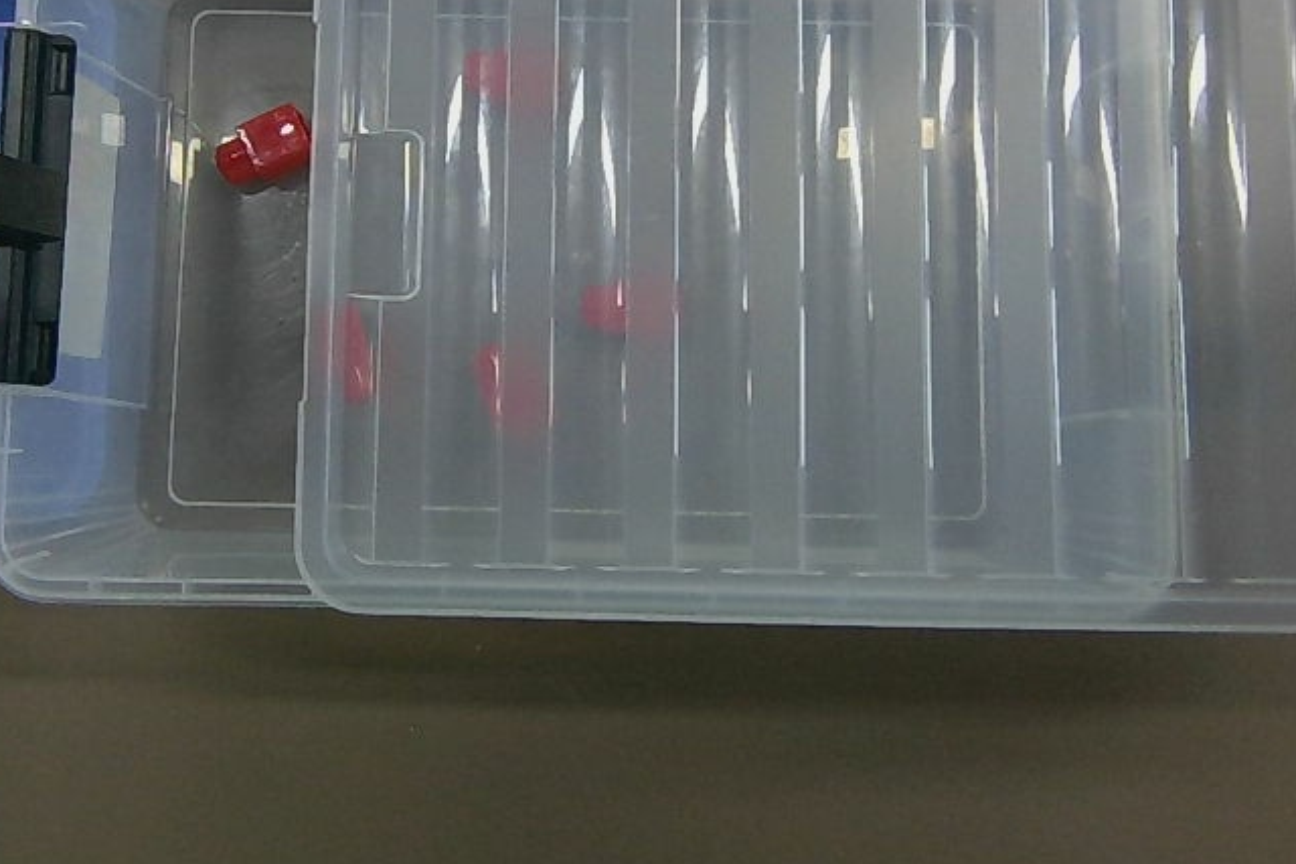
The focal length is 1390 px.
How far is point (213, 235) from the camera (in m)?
0.856
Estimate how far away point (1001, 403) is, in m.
0.676
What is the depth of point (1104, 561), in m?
0.666
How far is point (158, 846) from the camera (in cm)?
81.7
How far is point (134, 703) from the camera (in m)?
0.831
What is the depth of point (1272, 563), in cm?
65.5
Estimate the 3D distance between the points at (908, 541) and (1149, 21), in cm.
28.8
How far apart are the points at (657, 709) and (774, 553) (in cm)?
21.3
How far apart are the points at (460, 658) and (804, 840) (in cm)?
22.9
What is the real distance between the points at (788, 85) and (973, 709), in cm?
40.1
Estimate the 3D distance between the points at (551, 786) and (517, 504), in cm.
24.3
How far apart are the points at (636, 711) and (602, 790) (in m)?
0.049
